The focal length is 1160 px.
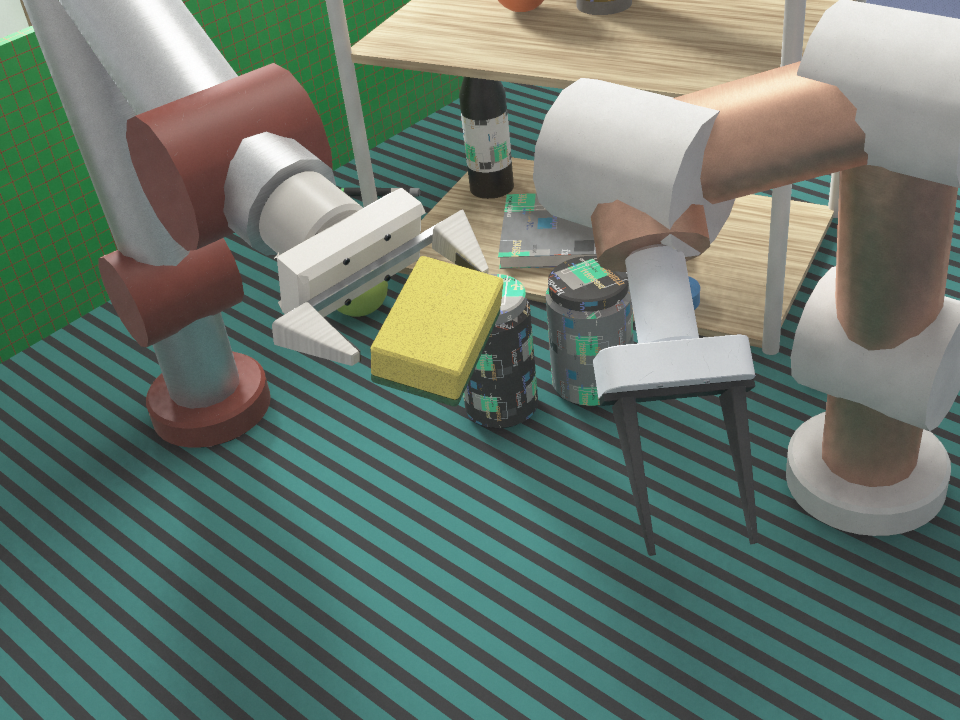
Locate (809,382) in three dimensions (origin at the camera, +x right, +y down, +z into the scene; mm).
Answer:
(285, 19, 1004)

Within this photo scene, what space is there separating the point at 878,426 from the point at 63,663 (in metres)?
0.736

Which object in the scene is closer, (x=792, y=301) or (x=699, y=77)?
(x=699, y=77)

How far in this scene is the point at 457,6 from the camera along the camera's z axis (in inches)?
53.43

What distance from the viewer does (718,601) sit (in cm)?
100.0

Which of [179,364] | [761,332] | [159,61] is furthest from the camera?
[761,332]

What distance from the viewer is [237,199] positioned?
760 mm

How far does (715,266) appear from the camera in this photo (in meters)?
1.376

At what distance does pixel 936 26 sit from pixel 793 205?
0.697 m

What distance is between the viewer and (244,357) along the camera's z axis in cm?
128.4

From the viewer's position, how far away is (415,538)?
43.02 inches

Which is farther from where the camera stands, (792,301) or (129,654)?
(792,301)

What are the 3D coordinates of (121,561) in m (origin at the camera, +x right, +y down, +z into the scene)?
(-0.341, 0.192, 1.107)

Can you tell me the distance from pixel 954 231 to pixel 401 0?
87.8 centimetres

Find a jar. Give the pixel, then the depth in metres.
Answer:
[505, 365], 1.145 metres

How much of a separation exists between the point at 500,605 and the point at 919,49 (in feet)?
1.841

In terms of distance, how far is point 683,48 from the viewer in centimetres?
120.6

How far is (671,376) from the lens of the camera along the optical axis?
0.811 metres
